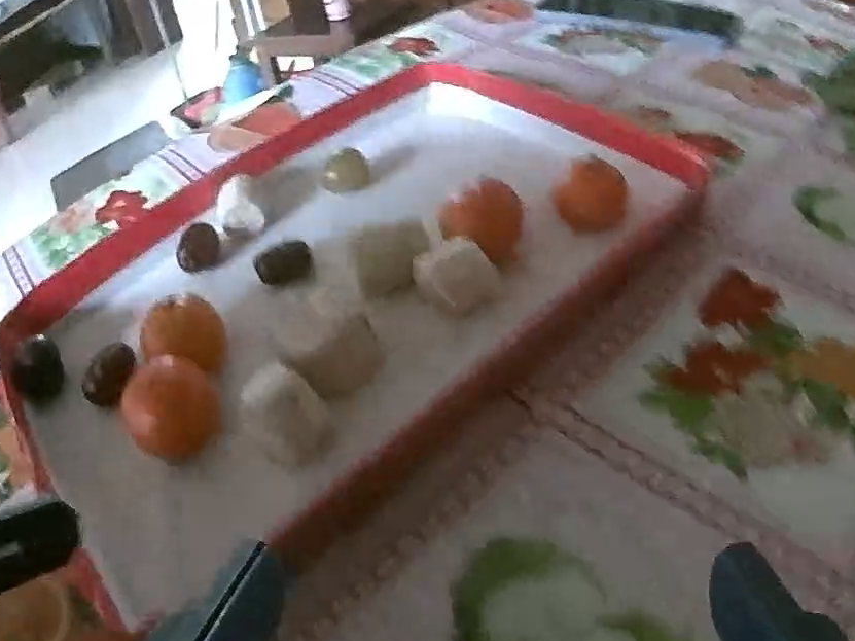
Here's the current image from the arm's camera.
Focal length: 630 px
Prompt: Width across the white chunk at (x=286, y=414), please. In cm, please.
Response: about 3.3 cm

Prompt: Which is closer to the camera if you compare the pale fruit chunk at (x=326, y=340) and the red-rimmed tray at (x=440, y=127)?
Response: the pale fruit chunk

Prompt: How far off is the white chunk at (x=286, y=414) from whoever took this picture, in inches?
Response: about 7.7 in

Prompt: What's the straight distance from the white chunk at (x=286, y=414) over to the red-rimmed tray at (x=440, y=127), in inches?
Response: about 8.7 in

